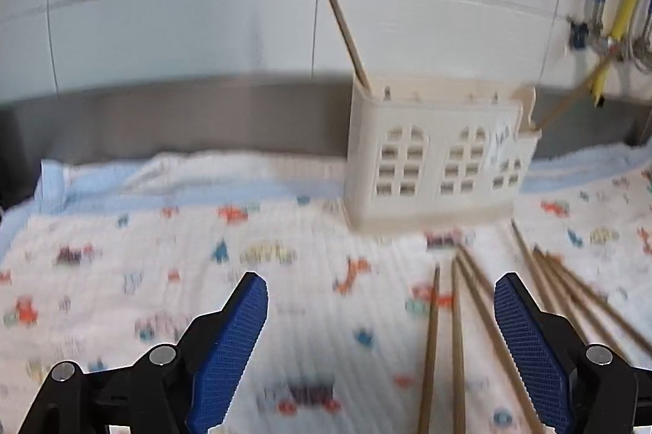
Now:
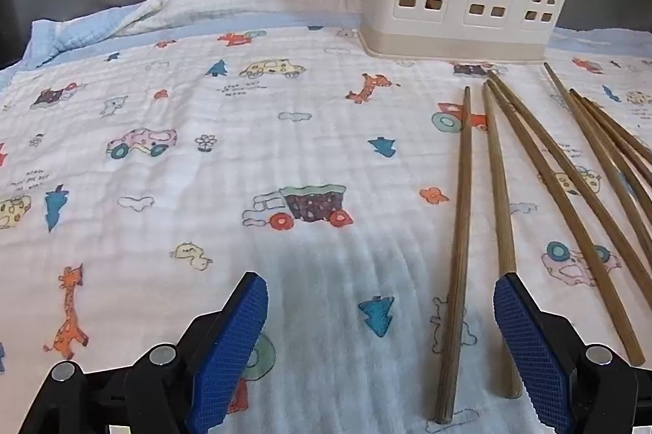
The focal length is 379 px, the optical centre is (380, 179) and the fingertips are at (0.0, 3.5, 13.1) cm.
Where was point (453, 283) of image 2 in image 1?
out of view
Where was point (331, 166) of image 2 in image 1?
[322, 359]
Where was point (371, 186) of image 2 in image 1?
[354, 375]
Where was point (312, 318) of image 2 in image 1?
out of view
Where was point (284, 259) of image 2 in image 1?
out of view
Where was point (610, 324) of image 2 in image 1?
out of view
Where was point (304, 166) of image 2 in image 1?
[301, 359]
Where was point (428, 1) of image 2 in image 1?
[402, 187]
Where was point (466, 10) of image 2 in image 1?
[436, 189]
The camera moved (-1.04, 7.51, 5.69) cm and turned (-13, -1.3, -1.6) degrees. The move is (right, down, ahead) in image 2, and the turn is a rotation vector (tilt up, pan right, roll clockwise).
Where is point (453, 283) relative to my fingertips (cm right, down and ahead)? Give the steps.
In image 1: out of view, so can't triangulate
Depth ≈ 16.7 cm
Right of the camera = (x - centre x) × depth / focal length = (453 - 380) × 16.7 / 379 = 3.2 cm
Down from the camera = (y - centre y) × depth / focal length = (283 - 179) × 16.7 / 379 = 4.6 cm
Offset = (right, down, depth) - fingertips = (3.2, 4.6, 16.7) - (0.0, 3.5, 13.1) = (3.2, 1.1, 3.6) cm
Between the fingers? no
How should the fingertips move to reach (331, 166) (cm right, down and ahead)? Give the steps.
In image 1: (322, 359)
Lens distortion: too large to triangulate
Depth ≈ 21.1 cm
Right of the camera = (x - centre x) × depth / focal length = (331 - 380) × 21.1 / 379 = -2.7 cm
Down from the camera = (y - centre y) × depth / focal length = (166 - 179) × 21.1 / 379 = -0.7 cm
Offset = (right, down, depth) - fingertips = (-2.7, -0.7, 21.1) - (0.0, 3.5, 13.1) = (-2.7, -4.2, 8.0) cm
Between the fingers? no
